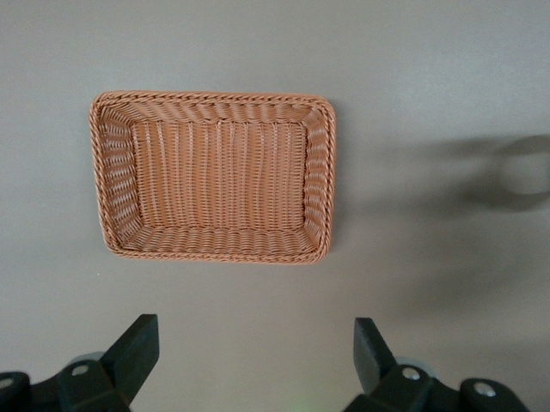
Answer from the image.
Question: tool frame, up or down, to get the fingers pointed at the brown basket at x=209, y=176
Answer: up

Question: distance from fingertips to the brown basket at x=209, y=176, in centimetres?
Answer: 40.2

